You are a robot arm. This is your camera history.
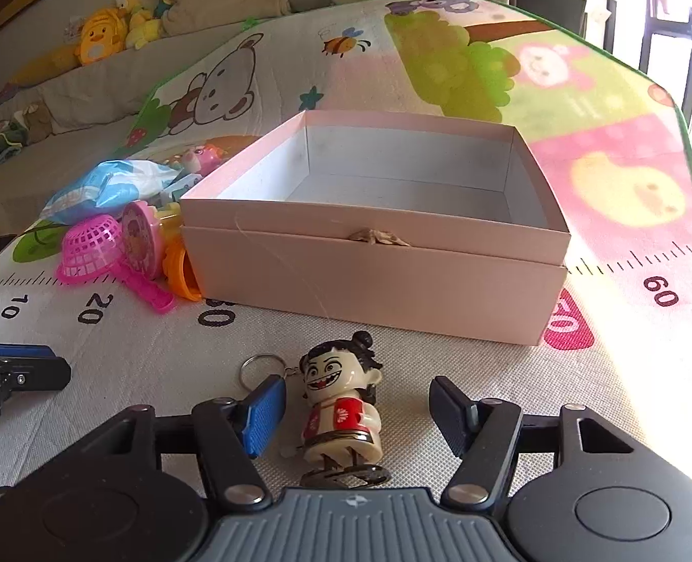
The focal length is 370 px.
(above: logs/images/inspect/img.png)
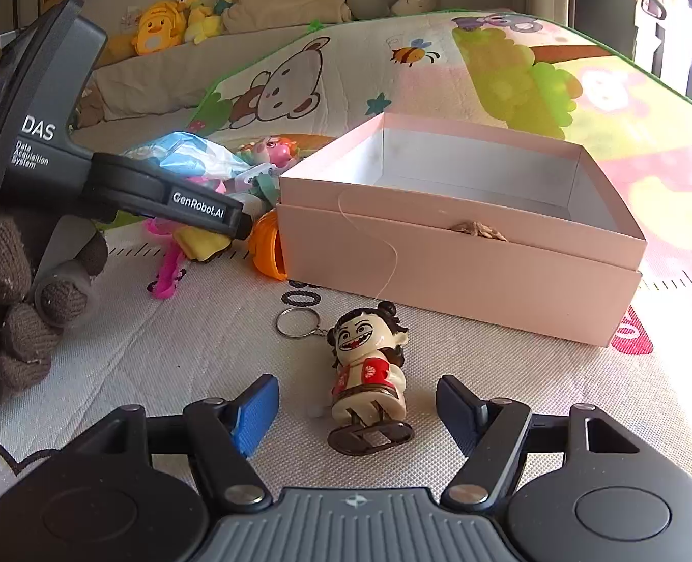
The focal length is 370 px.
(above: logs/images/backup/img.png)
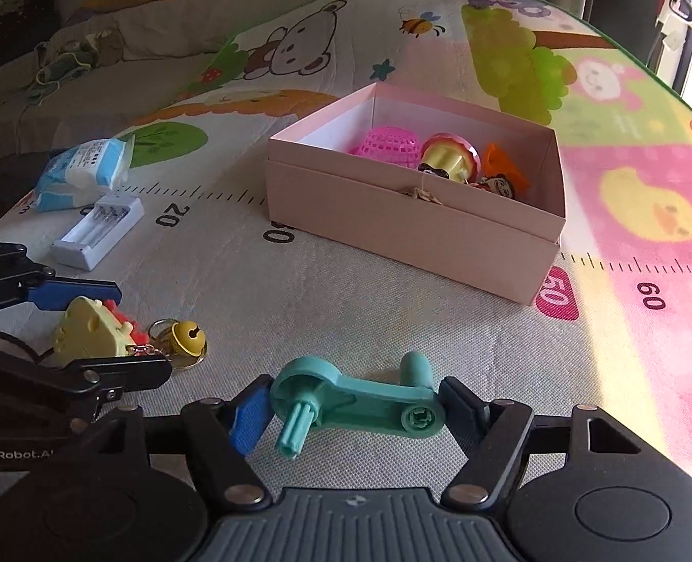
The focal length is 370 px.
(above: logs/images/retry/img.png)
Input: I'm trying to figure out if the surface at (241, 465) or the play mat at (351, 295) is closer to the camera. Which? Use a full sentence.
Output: Of the two, the surface at (241, 465) and the play mat at (351, 295), the one nearest the camera is the surface at (241, 465).
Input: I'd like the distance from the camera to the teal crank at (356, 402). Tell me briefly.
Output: The teal crank at (356, 402) is at a depth of 12.1cm.
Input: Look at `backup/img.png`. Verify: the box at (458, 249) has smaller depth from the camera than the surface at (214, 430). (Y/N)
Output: N
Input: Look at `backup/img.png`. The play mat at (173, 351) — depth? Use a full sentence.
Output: The z-distance from the camera to the play mat at (173, 351) is 18.8cm.
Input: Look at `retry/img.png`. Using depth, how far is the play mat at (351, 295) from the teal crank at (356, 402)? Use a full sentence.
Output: The distance from the play mat at (351, 295) to the teal crank at (356, 402) is 11.4cm.
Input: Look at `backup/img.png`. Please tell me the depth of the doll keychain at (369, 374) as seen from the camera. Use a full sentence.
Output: From where the picture was taken, the doll keychain at (369, 374) is about 12.7cm away.
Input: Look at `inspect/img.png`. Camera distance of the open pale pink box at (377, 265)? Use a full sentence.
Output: The distance from the camera to the open pale pink box at (377, 265) is 17.5cm.
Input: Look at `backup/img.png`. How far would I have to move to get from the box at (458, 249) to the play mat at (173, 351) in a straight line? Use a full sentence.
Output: The actual distance between the box at (458, 249) and the play mat at (173, 351) is close to 15.7cm.
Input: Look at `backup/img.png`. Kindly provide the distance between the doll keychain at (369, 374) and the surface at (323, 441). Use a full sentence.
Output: The distance separating the doll keychain at (369, 374) and the surface at (323, 441) is roughly 4.2cm.
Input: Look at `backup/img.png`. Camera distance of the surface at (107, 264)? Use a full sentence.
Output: The range from the camera to the surface at (107, 264) is 26.3cm.
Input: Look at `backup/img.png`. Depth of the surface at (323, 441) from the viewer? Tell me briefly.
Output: The surface at (323, 441) is at a depth of 14.5cm.
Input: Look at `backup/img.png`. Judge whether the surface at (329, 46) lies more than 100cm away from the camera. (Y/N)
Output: N
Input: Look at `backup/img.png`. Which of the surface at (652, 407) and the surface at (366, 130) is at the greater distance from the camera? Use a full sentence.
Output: Between the surface at (652, 407) and the surface at (366, 130), the greater distance from the camera belongs to the surface at (366, 130).
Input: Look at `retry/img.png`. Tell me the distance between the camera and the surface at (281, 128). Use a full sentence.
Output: The range from the camera to the surface at (281, 128) is 42.7cm.
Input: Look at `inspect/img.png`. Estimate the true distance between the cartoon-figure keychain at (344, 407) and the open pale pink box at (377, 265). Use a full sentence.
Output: The 3D distance between the cartoon-figure keychain at (344, 407) and the open pale pink box at (377, 265) comes to 7.6cm.
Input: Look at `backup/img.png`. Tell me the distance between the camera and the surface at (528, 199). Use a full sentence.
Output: Along the camera's viewing axis, the surface at (528, 199) is 32.8cm out.
